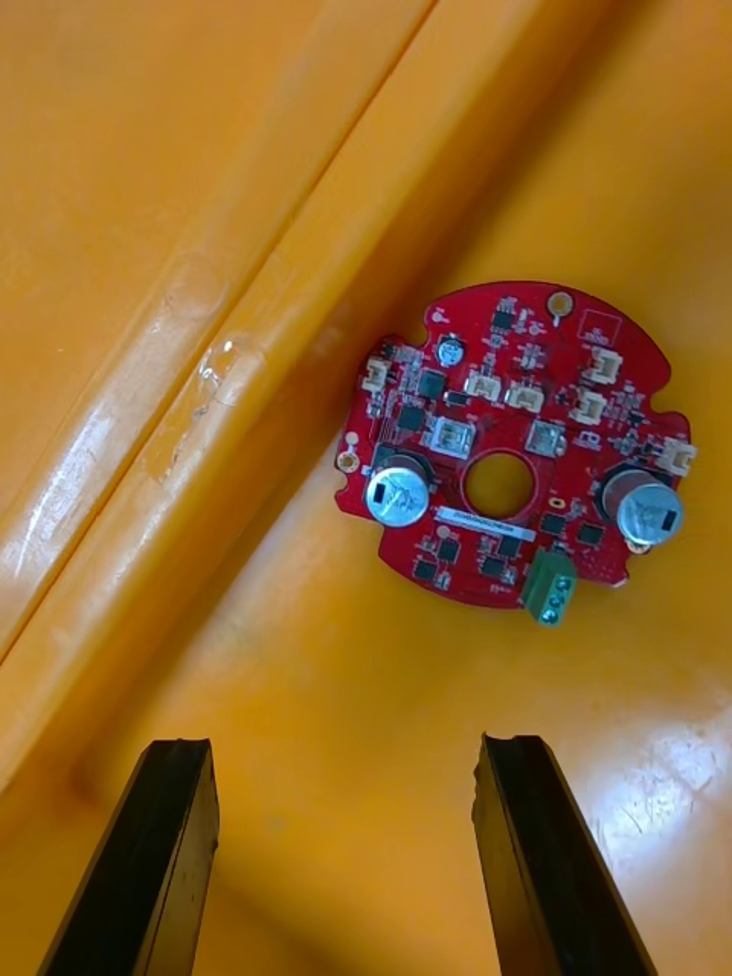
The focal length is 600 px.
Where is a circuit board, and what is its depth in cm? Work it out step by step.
Pixel: (575, 391)
Opposite edges: (441, 592), (585, 292)
Span in the image = √((585 - 441)² + (592 - 292)²) = 333 px
Actual span ≈ 9.0 cm
Distance from the camera = focal length × actual span / span in the image = 600 × 9.0 / 333 = 16.2 cm
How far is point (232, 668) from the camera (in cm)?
18.5
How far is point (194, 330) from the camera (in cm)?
11.0
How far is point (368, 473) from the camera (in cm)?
16.8
